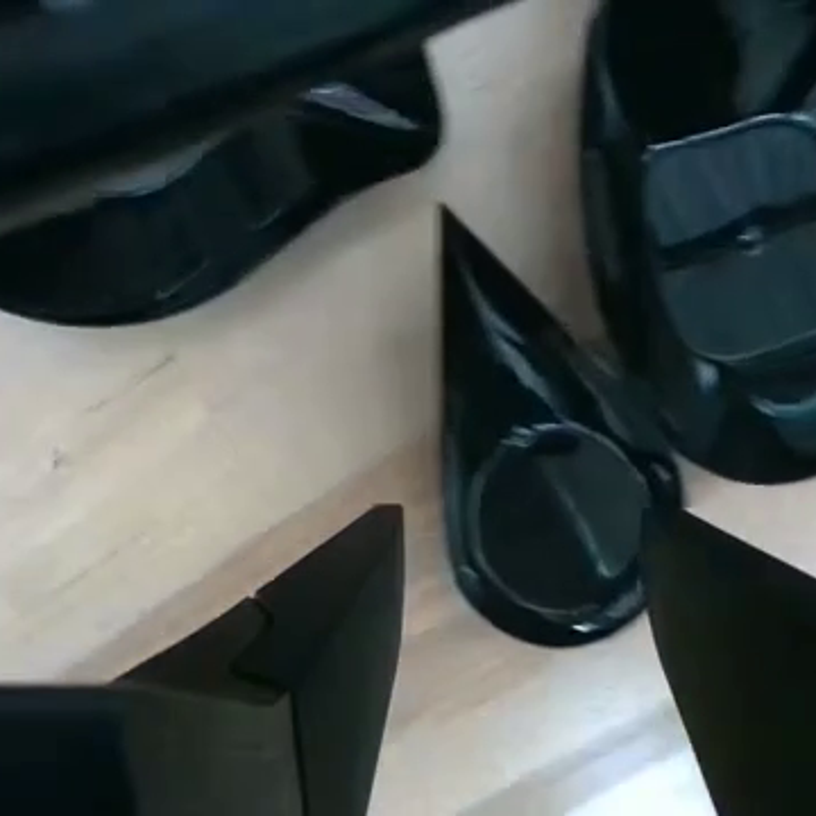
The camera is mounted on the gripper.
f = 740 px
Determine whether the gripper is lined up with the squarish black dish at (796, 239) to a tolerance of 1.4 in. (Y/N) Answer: N
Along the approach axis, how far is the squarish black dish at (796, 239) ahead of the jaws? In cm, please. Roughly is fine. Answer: 4 cm
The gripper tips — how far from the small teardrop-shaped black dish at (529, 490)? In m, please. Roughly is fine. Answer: 0.03 m
